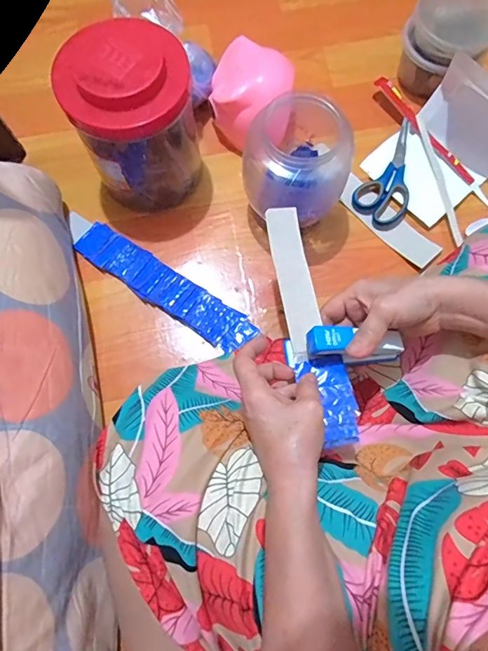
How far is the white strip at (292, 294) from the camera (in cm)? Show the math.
Opposite edges: (273, 208), (306, 359)
Real size ≈ 16.1 cm
Size in the image = √((306 - 273)² + (359 - 208)²) = 155 px
Focal length ≈ 430 px
Distance from the camera = focal length × real size / size in the image = 430 × 16.1 / 155 = 44.7 cm
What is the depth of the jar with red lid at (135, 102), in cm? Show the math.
Opposite edges: (135, 17), (135, 210)
Real size ≈ 23.6 cm
Size in the image = 210 - 17 = 193 px
Distance from the camera = focal length × real size / size in the image = 430 × 23.6 / 193 = 52.6 cm
